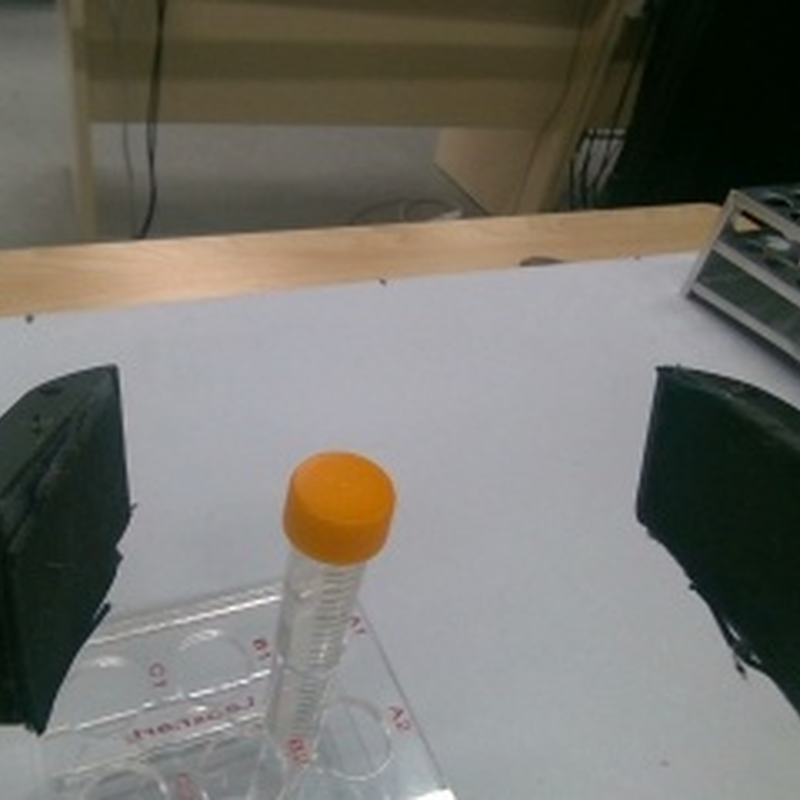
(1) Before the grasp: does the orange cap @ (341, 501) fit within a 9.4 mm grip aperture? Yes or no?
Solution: no
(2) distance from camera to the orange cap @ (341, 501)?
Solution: approximately 0.137 m
